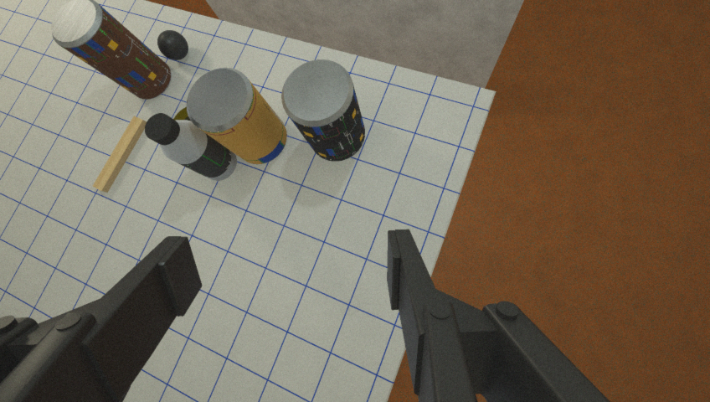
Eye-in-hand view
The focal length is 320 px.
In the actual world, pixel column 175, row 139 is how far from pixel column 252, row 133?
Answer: 3.1 inches
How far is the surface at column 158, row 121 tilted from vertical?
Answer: 90 degrees
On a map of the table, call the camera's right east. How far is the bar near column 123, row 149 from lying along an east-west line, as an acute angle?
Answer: 65 degrees
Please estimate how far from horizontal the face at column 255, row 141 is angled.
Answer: 90 degrees
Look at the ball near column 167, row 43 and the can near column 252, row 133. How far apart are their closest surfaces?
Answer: 5.7 inches
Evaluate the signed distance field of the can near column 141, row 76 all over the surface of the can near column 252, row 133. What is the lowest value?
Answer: 5.5 inches
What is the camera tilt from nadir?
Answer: 15 degrees
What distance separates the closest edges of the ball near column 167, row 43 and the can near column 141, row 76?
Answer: 0.3 inches
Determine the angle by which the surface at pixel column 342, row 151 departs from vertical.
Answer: 0 degrees
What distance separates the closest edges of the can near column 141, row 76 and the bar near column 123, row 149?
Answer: 1.2 inches
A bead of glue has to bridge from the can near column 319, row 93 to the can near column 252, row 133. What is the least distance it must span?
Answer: 1.2 inches
